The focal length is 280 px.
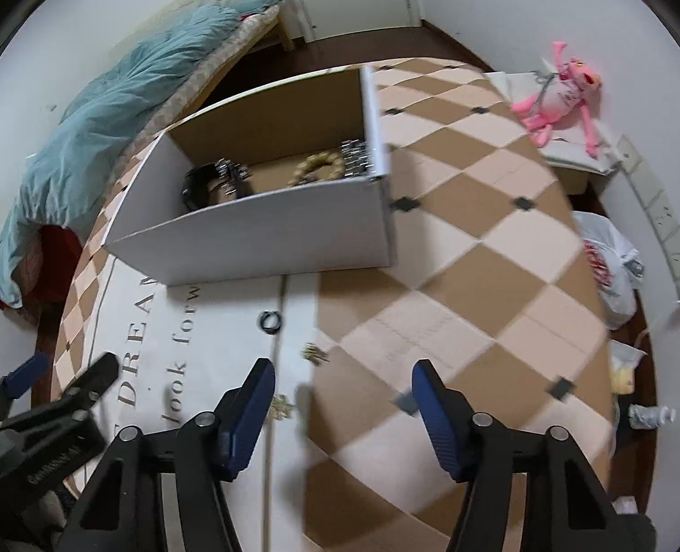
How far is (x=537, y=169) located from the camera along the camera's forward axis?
0.164m

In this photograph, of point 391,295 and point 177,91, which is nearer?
point 391,295

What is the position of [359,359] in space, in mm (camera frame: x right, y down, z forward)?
(10, 42, 138)

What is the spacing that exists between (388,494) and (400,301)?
0.102 m

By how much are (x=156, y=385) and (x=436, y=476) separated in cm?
18.9

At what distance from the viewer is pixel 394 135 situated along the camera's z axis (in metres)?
0.208

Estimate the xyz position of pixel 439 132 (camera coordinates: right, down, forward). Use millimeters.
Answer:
(82, -121, 200)

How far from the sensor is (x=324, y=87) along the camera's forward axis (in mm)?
163

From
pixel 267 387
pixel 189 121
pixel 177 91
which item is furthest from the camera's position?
pixel 177 91

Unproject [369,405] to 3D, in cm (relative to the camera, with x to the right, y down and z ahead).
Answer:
(1.5, 6.4, 12.6)

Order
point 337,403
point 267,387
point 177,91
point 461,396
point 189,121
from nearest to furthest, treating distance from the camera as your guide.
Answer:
point 461,396 < point 267,387 < point 337,403 < point 189,121 < point 177,91

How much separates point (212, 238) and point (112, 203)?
0.340 metres

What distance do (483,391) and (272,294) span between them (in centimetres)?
13.1

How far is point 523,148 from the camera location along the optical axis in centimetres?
17.5

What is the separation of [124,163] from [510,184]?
62.8 centimetres

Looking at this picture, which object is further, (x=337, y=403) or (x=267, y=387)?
(x=337, y=403)

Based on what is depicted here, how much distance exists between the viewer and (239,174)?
206 mm

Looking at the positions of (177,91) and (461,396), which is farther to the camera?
(177,91)

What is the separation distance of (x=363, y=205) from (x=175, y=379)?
16.2 cm

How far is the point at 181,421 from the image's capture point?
142mm

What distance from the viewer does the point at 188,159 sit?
212 millimetres

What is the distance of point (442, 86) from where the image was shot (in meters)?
0.234

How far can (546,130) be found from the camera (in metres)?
0.492
